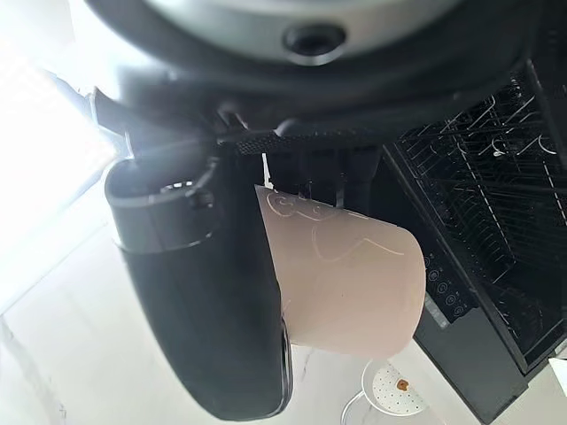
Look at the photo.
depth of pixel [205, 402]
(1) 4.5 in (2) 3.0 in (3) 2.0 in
(2) 3.0 in
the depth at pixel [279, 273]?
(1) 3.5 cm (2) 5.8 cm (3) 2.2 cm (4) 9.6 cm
(4) 9.6 cm
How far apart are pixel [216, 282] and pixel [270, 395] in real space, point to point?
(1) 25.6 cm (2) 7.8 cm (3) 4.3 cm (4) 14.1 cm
(3) 4.3 cm
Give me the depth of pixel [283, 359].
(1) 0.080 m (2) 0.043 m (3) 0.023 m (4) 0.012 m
(1) 0.080 m
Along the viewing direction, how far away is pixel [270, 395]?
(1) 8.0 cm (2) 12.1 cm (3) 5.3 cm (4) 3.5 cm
(1) 8.0 cm
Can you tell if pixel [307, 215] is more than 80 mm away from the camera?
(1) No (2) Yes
(2) Yes
